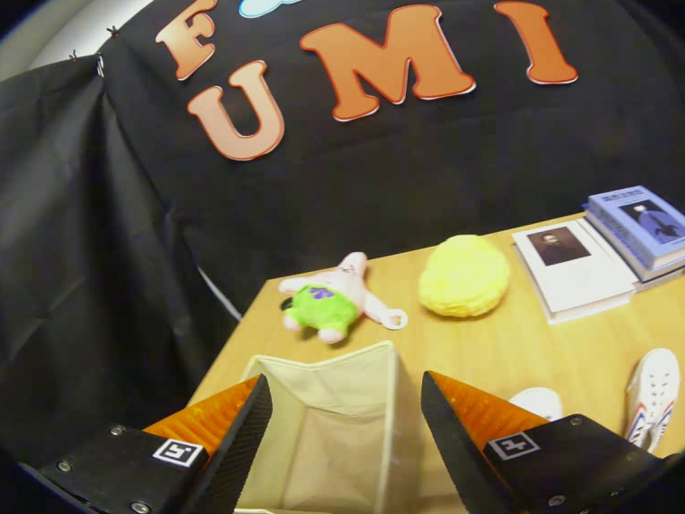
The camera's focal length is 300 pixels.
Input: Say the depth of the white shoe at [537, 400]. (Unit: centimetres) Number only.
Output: 25.7
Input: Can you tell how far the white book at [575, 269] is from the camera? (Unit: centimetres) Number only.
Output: 38.3
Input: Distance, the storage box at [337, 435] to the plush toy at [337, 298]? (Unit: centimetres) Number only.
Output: 25.2
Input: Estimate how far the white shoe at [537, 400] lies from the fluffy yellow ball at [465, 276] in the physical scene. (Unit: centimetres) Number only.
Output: 22.9
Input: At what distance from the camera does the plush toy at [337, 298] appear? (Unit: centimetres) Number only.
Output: 49.2
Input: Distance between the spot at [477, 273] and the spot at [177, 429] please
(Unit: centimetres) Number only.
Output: 41.8
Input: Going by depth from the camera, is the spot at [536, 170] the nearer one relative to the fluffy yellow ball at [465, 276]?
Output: Nope.
